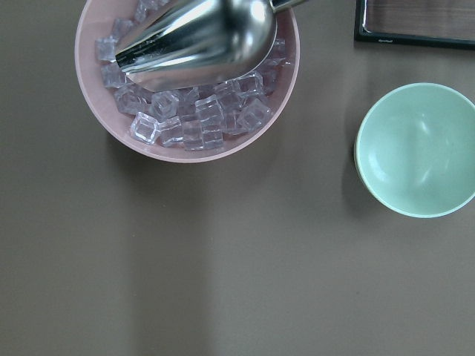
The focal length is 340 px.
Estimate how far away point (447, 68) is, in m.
0.394
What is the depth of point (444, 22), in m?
0.389
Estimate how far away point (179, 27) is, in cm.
29.1
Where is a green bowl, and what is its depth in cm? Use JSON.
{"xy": [414, 144], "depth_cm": 38.3}
